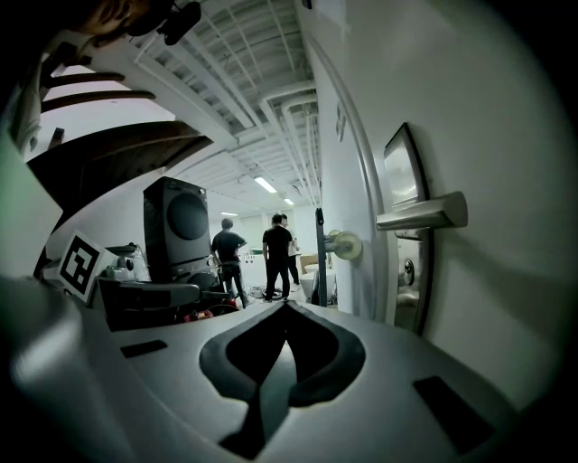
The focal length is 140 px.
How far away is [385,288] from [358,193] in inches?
14.90

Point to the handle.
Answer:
(423, 214)

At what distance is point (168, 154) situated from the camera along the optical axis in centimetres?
142.4

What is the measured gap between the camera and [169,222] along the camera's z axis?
100.5 centimetres

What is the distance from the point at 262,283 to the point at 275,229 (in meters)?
1.56

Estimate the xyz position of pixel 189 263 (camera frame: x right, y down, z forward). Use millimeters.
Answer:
(-958, 283, 1166)

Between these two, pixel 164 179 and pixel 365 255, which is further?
pixel 164 179

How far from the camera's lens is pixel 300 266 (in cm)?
363.2

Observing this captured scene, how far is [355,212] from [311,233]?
4.38 meters

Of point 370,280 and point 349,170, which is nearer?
point 370,280

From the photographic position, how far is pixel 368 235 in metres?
0.45

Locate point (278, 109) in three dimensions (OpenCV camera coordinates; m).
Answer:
(-0.083, -1.295, 1.126)

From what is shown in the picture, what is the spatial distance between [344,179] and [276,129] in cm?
119.8

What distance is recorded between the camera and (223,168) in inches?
96.03

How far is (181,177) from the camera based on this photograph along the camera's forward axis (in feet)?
7.38

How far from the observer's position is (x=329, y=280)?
2.16m

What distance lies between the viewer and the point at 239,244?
2.39m

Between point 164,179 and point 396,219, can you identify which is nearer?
point 396,219
